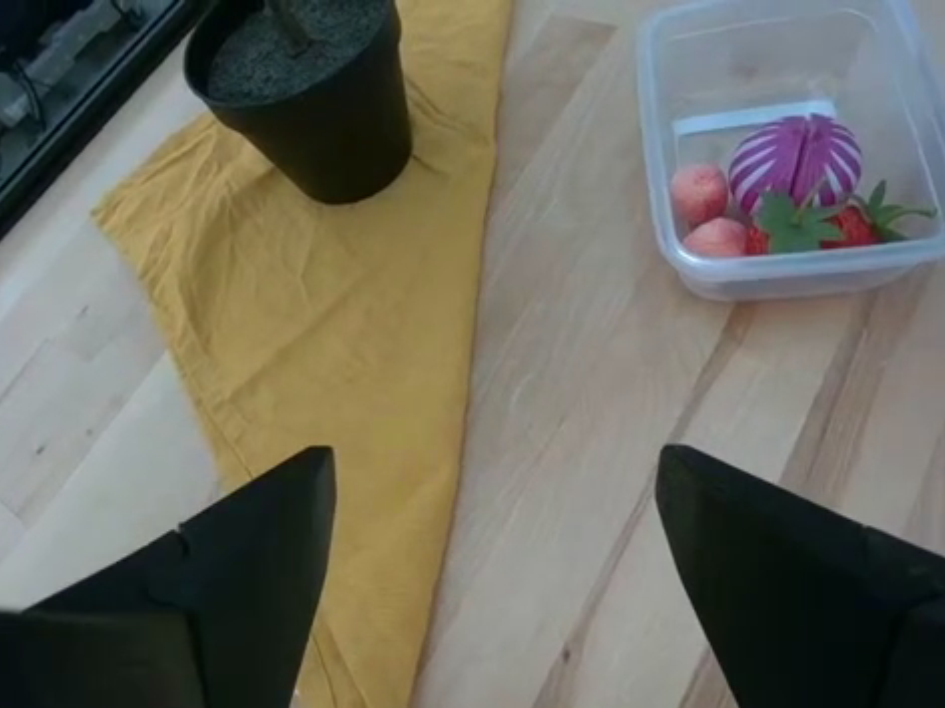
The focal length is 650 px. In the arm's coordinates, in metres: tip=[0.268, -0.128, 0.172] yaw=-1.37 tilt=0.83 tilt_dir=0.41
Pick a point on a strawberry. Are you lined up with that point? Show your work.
Strawberry: at (823, 227)
Going straight down, the gripper lands at: (567, 602)
Offset right in the image: about 0.123 m
Offset up in the image: about 0.143 m
Image right, in the arm's axes = (cos(yaw), sin(yaw)) = (cos(-1.37), sin(-1.37)) = (0.199, -0.980)
Image up, in the arm's axes = (-sin(yaw), cos(yaw)) = (0.980, 0.199)
Move = offset right * image right + offset up * image up = 0.123 * (0.199, -0.980) + 0.143 * (0.980, 0.199) = (0.165, -0.092) m
Goal = tip + move = (0.268, -0.128) + (0.165, -0.092) = (0.433, -0.220) m
Distance to move = sqrt(0.165^2 + (-0.092)^2) = 0.189 m
Lined up (within 0.02 m)? 0.189 >= 0.02, so no
